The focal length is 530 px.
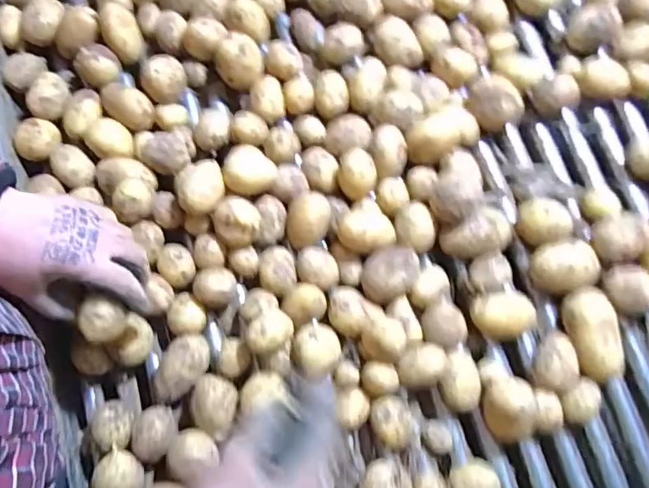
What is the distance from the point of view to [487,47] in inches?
22.62

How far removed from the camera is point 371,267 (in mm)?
484

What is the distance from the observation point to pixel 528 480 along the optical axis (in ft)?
1.564

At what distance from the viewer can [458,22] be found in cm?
58.1

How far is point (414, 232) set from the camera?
501 mm

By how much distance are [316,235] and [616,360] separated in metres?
0.280

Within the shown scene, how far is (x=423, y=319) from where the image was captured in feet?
1.593

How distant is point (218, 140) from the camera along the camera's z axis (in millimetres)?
516

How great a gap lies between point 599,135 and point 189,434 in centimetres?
49.9

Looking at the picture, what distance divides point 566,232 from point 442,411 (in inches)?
7.81

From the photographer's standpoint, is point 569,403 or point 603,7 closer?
point 569,403

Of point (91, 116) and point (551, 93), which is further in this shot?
point (551, 93)

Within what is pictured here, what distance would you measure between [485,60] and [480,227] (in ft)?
0.599

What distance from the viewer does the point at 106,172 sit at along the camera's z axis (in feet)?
1.578

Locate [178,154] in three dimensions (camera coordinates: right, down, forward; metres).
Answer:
(-0.140, -0.083, 0.485)

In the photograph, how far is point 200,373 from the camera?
0.447 m

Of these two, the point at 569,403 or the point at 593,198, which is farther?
the point at 593,198

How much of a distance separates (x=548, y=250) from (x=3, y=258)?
0.456 metres

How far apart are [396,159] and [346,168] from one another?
0.176ft

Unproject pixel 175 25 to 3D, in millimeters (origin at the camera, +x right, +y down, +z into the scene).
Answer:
(-156, -223, 536)

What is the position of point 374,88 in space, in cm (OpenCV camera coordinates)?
(4.4, -14.9, 53.1)
